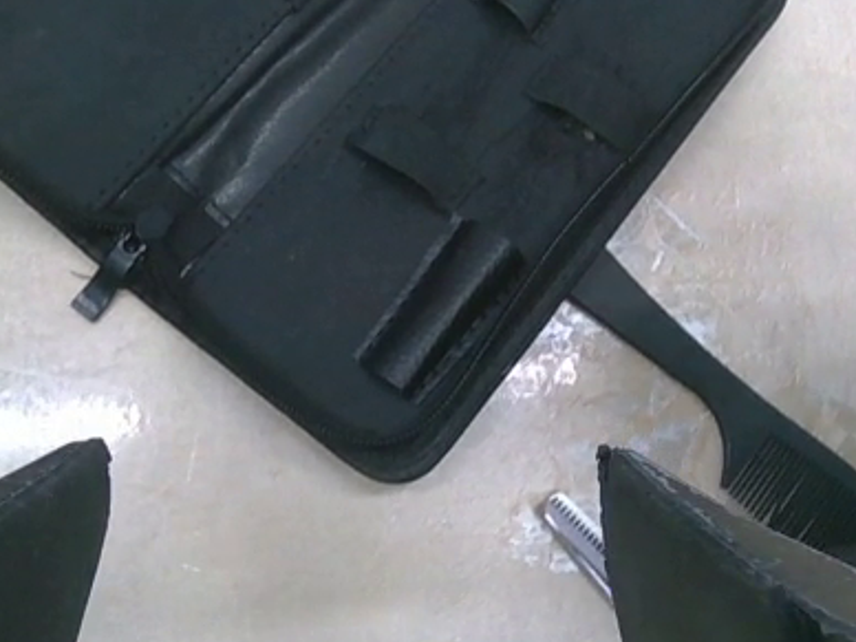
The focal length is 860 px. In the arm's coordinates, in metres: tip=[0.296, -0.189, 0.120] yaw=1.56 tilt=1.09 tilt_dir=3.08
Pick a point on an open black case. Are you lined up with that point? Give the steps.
Open black case: at (321, 82)
Spot straight below the gripper: (329, 503)
Offset right in the image ≈ -0.006 m
Offset up in the image ≈ 0.126 m
Image right, in the arm's axes = (cos(yaw), sin(yaw)) = (cos(1.56), sin(1.56)) = (0.011, 1.000)
Image up, in the arm's axes = (-sin(yaw), cos(yaw)) = (-1.000, 0.011)
Move = offset right · image right + offset up · image up = -0.006 · (0.011, 1.000) + 0.126 · (-1.000, 0.011) = (-0.126, -0.005) m
New position = tip + move = (0.296, -0.189) + (-0.126, -0.005) = (0.170, -0.194) m
Length of the move = √((-0.126)² + (-0.005)²) = 0.126 m
Lined up (within 0.02 m)? 0.126 ≥ 0.02, so no
